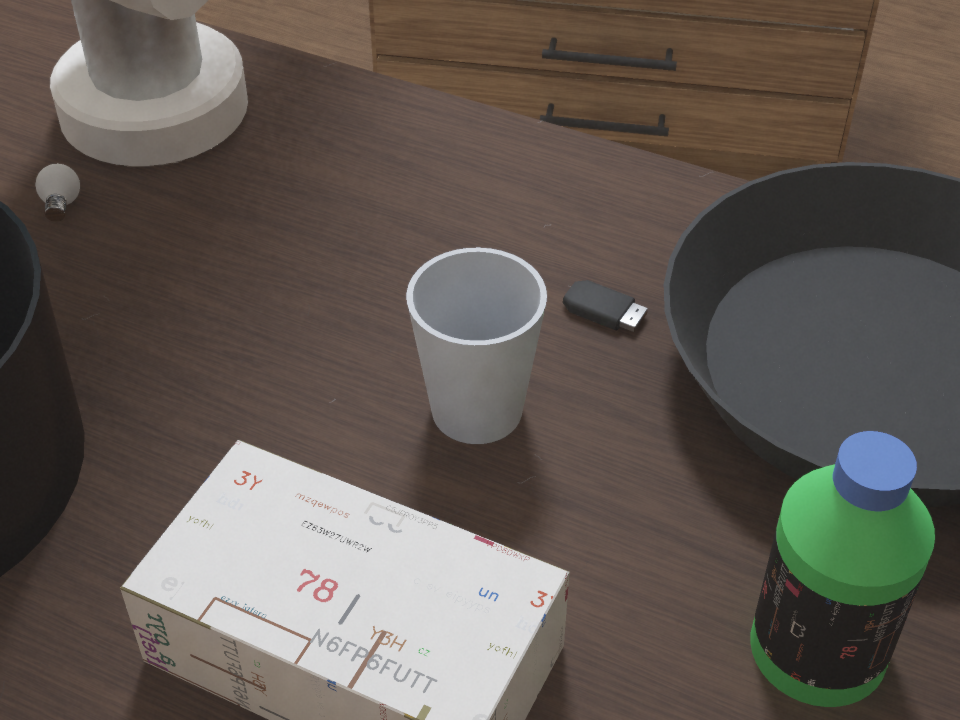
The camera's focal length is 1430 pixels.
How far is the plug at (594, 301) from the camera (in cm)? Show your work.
True size ≈ 4.5 cm
Opposite edges: (567, 291), (641, 320)
Size in pixels = √((641 - 567)² + (320 - 291)²) = 79 px
Distance from the camera = focal length · true size / size in pixels = 1430 · 4.5 / 79 = 81.5 cm
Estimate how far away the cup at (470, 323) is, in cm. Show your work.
True size ≈ 9.9 cm
Opposite edges: (446, 434), (487, 248)
Size in pixels = √((487 - 446)² + (434 - 248)²) = 190 px
Distance from the camera = focal length · true size / size in pixels = 1430 · 9.9 / 190 = 74.5 cm
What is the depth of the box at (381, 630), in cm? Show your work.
True size ≈ 17.9 cm
Opposite edges: (157, 541), (538, 693)
Size in pixels = √((538 - 157)² + (693 - 541)²) = 410 px
Distance from the camera = focal length · true size / size in pixels = 1430 · 17.9 / 410 = 62.4 cm
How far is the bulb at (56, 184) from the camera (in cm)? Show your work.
True size ≈ 2.8 cm
Opposite edges: (50, 165), (65, 208)
Size in pixels = √((65 - 50)² + (208 - 165)²) = 46 px
Distance from the camera = focal length · true size / size in pixels = 1430 · 2.8 / 46 = 87.0 cm
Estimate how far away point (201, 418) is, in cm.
75.0
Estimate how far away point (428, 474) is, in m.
0.724
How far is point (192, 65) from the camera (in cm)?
89.1
